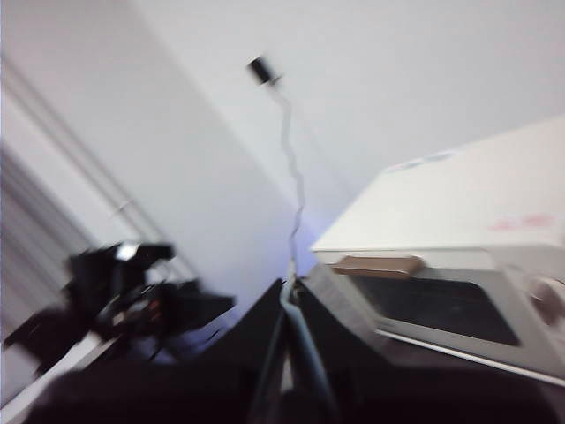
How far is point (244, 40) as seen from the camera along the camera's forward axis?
1.083 m

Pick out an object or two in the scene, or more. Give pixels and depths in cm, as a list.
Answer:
- oven [460, 265]: 35.5 cm

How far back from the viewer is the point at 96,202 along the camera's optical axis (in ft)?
4.042

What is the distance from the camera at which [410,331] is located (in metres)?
0.538

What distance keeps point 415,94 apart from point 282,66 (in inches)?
14.90

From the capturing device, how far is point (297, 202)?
4.577 ft

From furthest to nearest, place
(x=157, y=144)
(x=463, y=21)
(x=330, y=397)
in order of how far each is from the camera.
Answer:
(x=157, y=144) > (x=463, y=21) > (x=330, y=397)

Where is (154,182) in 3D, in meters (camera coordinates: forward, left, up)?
(1.273, 0.433, 0.091)

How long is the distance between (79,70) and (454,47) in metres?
1.050

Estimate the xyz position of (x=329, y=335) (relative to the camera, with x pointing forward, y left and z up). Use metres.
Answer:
(0.091, -0.009, -0.028)

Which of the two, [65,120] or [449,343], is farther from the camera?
[65,120]

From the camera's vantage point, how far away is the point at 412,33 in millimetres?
777

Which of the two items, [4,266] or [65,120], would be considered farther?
[4,266]

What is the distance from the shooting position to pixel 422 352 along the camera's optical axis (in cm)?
53.9

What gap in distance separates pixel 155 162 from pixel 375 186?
0.861 m

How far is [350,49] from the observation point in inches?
35.21

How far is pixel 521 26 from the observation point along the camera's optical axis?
65.5cm

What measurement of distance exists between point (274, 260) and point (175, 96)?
64.3cm
